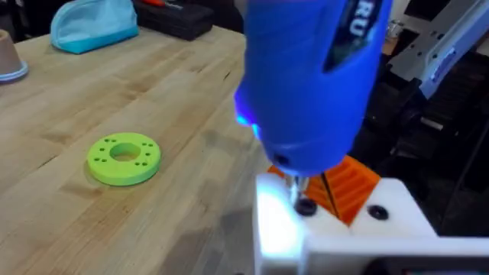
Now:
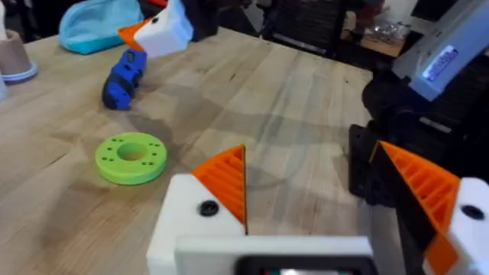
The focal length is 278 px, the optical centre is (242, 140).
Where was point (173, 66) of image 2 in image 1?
[166, 66]
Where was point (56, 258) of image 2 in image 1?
[48, 261]
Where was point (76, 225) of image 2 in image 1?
[68, 228]
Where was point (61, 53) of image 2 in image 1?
[52, 53]
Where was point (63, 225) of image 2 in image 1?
[55, 228]
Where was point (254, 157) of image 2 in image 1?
[247, 157]
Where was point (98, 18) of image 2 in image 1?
[91, 17]
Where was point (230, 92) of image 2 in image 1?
[224, 91]
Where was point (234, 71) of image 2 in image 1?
[229, 70]
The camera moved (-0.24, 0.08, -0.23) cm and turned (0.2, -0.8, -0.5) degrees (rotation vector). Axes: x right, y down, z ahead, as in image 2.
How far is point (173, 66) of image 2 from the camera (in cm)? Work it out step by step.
Same point in image 1: (166, 66)
Lens distortion: small
With the camera's turn undone = (166, 66) rotated by (-0.2, 0.8, 0.5) degrees = (171, 67)
Shift in x = 171 - 173 = -2 px, too small to triangulate
Depth by eye ≈ 63.7 cm
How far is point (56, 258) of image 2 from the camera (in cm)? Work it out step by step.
Same point in image 1: (48, 261)
Lens distortion: small
With the camera's turn undone = (48, 261) rotated by (-0.2, 0.8, 0.5) degrees = (52, 259)
Shift in x = 52 - 56 = -4 px, too small to triangulate
Depth by eye ≈ 26.4 cm
